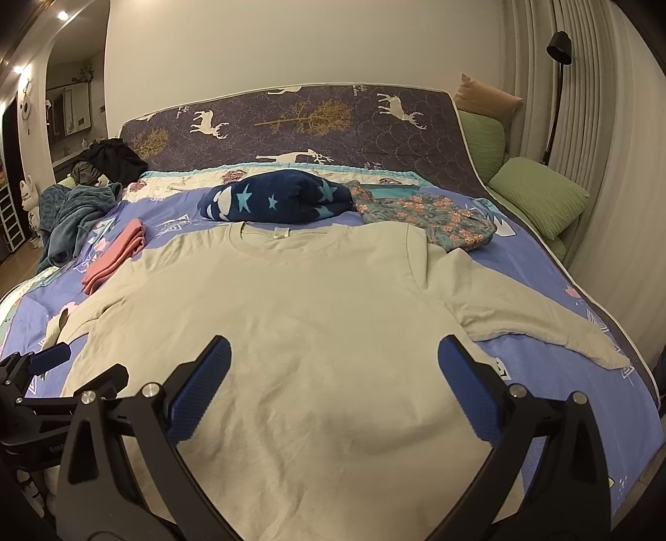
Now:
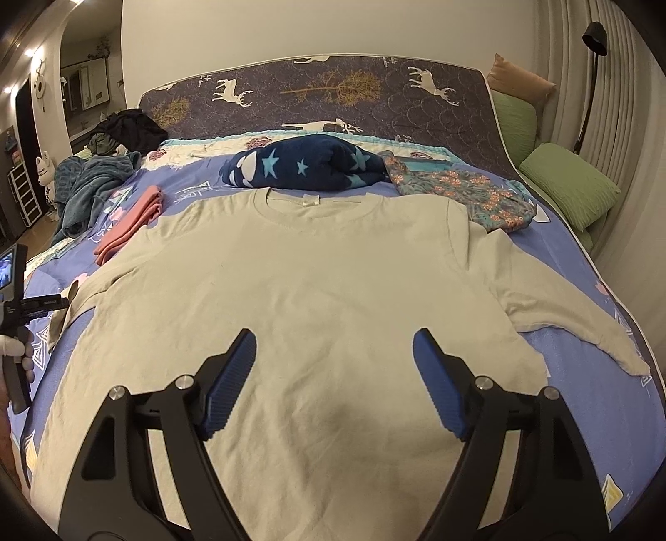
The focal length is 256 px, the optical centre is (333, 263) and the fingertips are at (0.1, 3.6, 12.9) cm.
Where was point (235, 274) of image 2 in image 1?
[213, 303]
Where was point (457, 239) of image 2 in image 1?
[415, 261]
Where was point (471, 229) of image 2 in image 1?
[430, 251]
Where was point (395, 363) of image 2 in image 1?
[355, 375]
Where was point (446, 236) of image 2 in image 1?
[405, 259]
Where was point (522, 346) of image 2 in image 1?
[478, 353]
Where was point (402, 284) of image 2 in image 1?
[363, 305]
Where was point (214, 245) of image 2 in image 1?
[194, 277]
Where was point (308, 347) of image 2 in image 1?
[278, 364]
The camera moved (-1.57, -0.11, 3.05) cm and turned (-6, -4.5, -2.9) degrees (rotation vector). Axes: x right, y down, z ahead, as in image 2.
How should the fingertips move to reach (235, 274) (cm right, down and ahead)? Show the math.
Same point in image 1: (213, 303)
Lens distortion: small
With the camera's turn undone = (213, 303) rotated by (6, 4.5, 2.9) degrees = (237, 270)
Disparity in y = 270 - 274 = -4 px, too small to triangulate
Depth by eye ≈ 25.0 cm
Right of the camera ≈ -10.1 cm
Down from the camera ≈ 1.1 cm
From the fingertips = (right, down, depth) - fingertips = (-10.1, 1.1, 25.0) - (0.1, 3.6, 12.9) = (-10.2, -2.5, 12.1) cm
Between the fingers? no
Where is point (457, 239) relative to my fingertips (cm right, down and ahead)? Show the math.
Same point in image 1: (415, 261)
Lens distortion: too large to triangulate
Depth by eye ≈ 28.1 cm
Right of the camera ≈ 14.9 cm
Down from the camera ≈ -2.9 cm
From the fingertips = (right, down, depth) - fingertips = (14.9, -2.9, 28.1) - (0.1, 3.6, 12.9) = (14.8, -6.5, 15.2) cm
Between the fingers? no
